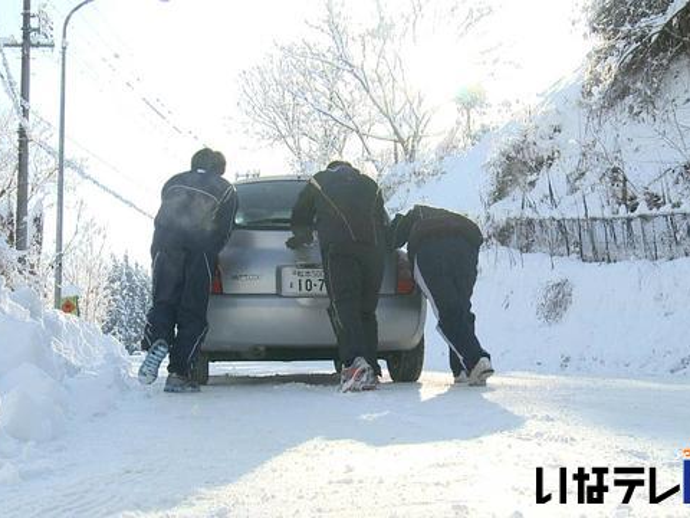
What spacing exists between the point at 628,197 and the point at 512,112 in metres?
10.2

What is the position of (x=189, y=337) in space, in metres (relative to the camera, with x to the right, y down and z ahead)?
(-1.07, 0.54, 5.79)

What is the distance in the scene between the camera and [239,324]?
596 centimetres

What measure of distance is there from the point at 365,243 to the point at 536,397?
5.07 feet

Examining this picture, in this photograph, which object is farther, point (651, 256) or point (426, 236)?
point (651, 256)

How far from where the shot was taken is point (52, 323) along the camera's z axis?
238 inches

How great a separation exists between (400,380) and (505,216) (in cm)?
899

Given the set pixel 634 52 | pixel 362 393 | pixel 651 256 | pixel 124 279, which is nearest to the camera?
pixel 362 393

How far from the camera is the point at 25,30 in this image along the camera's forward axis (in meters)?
21.2

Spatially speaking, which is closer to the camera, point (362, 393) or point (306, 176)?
point (362, 393)

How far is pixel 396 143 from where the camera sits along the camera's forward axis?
111 ft

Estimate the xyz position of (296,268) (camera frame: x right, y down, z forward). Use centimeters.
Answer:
(-35, 7, 607)

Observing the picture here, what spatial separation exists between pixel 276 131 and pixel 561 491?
39.6 metres

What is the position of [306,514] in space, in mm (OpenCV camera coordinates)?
(-115, 772, 2566)

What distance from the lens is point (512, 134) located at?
17.7 m

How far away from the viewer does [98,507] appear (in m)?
2.71

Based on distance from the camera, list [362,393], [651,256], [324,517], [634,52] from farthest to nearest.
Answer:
[634,52]
[651,256]
[362,393]
[324,517]

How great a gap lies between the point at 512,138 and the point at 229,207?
1235 centimetres

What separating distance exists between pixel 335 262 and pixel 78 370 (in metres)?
1.85

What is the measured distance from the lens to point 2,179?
2326 cm

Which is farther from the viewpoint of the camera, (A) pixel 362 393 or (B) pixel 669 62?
(B) pixel 669 62

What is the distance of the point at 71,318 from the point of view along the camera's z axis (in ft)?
23.8

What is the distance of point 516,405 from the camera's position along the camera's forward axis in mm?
4921
